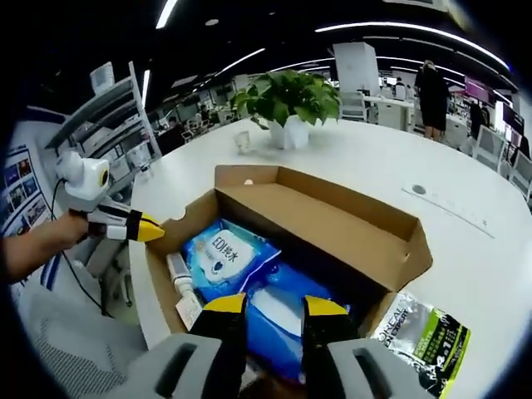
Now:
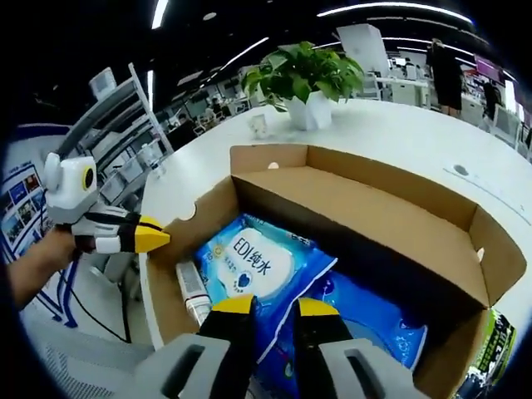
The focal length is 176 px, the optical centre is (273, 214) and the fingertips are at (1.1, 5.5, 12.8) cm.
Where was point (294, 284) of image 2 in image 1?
[250, 266]
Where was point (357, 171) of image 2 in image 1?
[316, 191]
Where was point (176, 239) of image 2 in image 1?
[169, 234]
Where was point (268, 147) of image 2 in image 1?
[246, 167]
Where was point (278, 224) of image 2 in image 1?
[246, 227]
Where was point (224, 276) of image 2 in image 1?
[204, 264]
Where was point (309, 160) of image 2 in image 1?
[278, 179]
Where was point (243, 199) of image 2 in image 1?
[222, 207]
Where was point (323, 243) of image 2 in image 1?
[275, 241]
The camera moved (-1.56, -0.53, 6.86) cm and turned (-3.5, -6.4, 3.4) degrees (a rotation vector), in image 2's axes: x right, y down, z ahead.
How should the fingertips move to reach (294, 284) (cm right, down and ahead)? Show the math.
Match in image 1: (250, 266)
Lens distortion: small
With the camera's turn undone = (250, 266) rotated by (3.5, 6.4, -3.4) degrees = (273, 255)
Disparity in y = 255 - 284 = -29 px
Pixels from centre = 255 - 214 = 41 px
Depth = (focal length * move down - pixels from centre * move ahead) / disparity = (176 * (-0.53) - 41 * 6.86) / (-29) = (-93.28 - 281.26) / (-29) = -374.54 / (-29) = 12.9 cm
Right of the camera ~ 1.6 cm
Down from the camera ~ 5.5 cm
From the fingertips = (right, down, depth) - fingertips = (1.6, 5.5, 12.9) - (1.1, 5.5, 12.8) = (0.5, 0.0, 0.1) cm
Between the fingers? yes
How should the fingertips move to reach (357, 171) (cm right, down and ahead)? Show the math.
Match in image 1: (316, 191)
Lens distortion: too large to triangulate
Depth by eye ~ 23.7 cm
Right of the camera ~ 12.5 cm
Down from the camera ~ -6.4 cm
From the fingertips = (right, down, depth) - fingertips = (12.5, -6.4, 23.7) - (1.1, 5.5, 12.8) = (11.4, -11.9, 10.9) cm
Between the fingers? no
